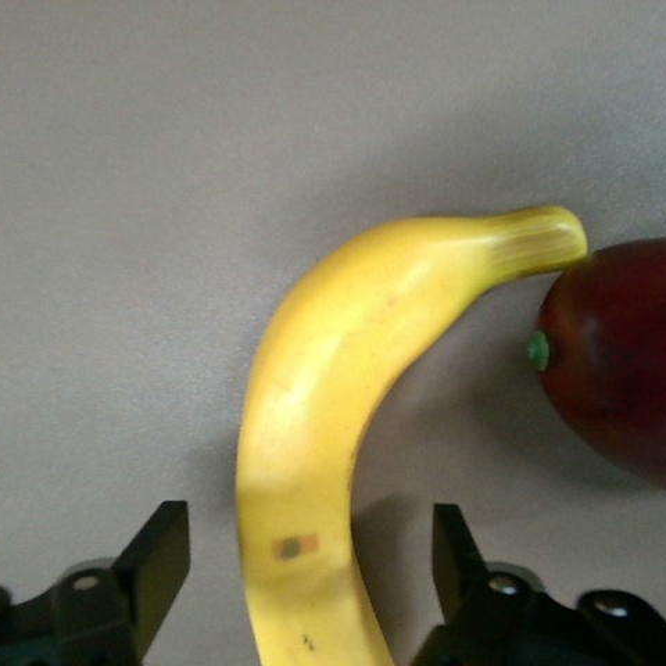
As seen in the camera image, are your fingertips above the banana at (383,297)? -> no
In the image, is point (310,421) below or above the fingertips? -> above
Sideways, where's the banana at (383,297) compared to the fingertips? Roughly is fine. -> right: 2 centimeters
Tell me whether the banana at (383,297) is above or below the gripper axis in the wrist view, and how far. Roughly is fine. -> up: 7 centimeters
